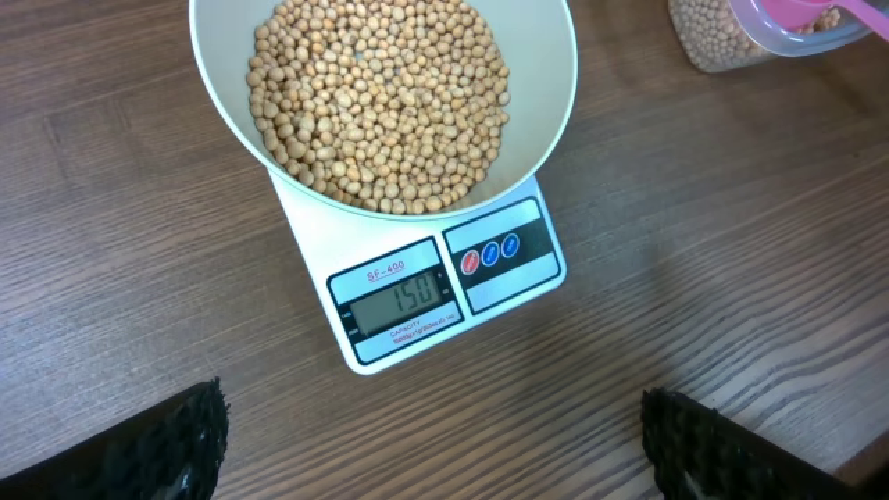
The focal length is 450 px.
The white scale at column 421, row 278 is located 174 mm from the end effector's fingertips.
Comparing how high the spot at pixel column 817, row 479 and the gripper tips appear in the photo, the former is lower.
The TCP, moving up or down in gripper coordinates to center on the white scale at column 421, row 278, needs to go 60 mm down.
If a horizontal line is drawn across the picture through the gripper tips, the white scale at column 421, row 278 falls above it.
